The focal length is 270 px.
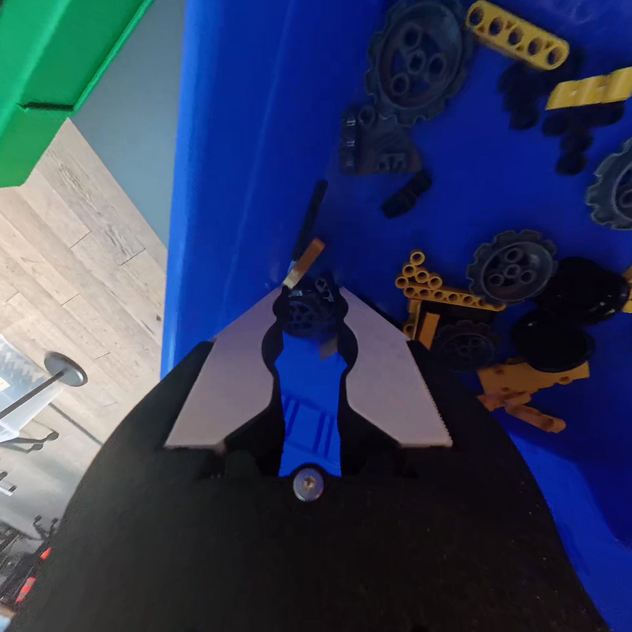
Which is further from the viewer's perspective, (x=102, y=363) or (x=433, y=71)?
(x=102, y=363)

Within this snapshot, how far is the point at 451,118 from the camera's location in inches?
4.61

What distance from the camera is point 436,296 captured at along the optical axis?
0.155 m

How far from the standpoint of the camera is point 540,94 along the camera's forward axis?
10.6cm

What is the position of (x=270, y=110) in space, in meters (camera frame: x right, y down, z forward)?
(-0.012, -0.054, 0.069)

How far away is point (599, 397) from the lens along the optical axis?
0.564 feet

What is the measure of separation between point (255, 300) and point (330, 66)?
0.322ft

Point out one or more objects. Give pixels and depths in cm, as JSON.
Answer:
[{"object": "black axle", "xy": [311, 215], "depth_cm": 14.7}, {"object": "blue bin", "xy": [239, 137], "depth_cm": 6.4}, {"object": "tan strip", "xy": [304, 263], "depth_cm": 15.9}]

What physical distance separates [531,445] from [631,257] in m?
0.149

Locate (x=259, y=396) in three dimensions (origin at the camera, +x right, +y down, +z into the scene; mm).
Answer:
(-16, 23, 75)

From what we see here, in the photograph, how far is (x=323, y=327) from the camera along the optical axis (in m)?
0.175

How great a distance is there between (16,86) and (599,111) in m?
0.225

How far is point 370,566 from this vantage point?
42mm

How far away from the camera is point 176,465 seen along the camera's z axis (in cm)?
5.9

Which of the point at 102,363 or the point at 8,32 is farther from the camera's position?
the point at 102,363

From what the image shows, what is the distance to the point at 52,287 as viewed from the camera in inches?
47.85

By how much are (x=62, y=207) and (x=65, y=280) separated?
35.8cm

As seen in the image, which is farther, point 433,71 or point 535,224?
point 535,224
